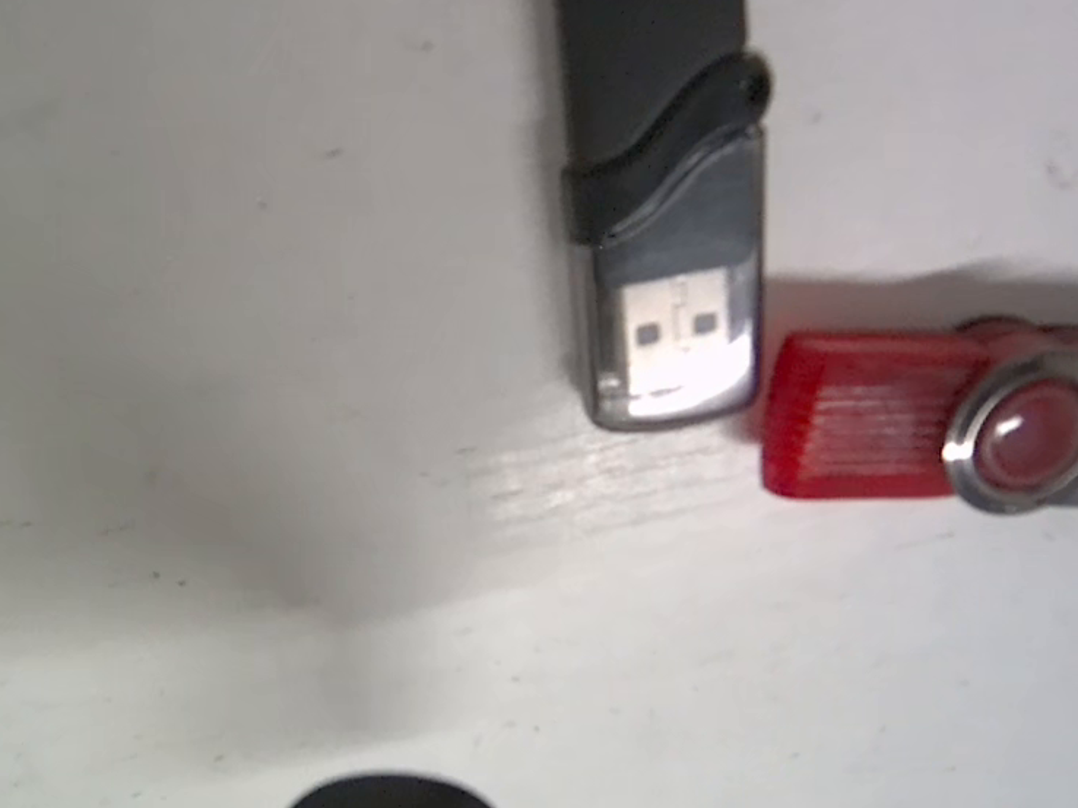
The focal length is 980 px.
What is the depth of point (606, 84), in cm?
9.4
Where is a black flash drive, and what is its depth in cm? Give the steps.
Pixel: (666, 81)
Edges: (567, 134), (761, 123)
Apparent span = sqrt((761 - 567)**2 + (134 - 123)**2) = 194 px
Physical span ~ 1.9 cm
Distance from the camera = focal length * physical span / apparent span = 980 * 1.9 / 194 = 9.6 cm
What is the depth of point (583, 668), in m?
0.13
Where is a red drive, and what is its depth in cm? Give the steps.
Pixel: (1007, 415)
Edges: (1015, 511), (1025, 323)
Apparent span = sqrt((1025 - 1015)**2 + (511 - 323)**2) = 188 px
Physical span ~ 1.9 cm
Distance from the camera = focal length * physical span / apparent span = 980 * 1.9 / 188 = 9.9 cm
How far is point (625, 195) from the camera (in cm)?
9.6
